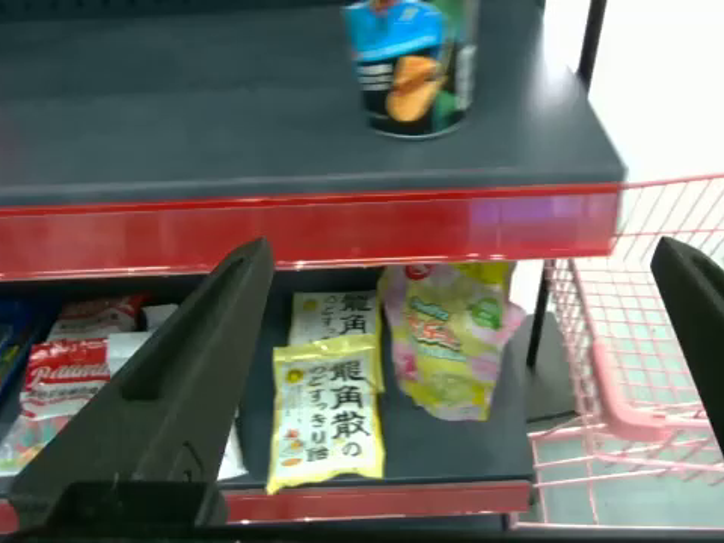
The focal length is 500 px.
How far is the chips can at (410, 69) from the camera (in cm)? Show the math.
Actual span ≈ 6.0 cm
Edges: (356, 69), (474, 69)
Apparent span = 474 − 356 = 118 px
Distance = focal length × actual span ÷ apparent span = 500 × 6.0 ÷ 118 = 25.4 cm
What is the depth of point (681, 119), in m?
2.037
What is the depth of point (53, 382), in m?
0.585
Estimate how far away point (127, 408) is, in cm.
7.4
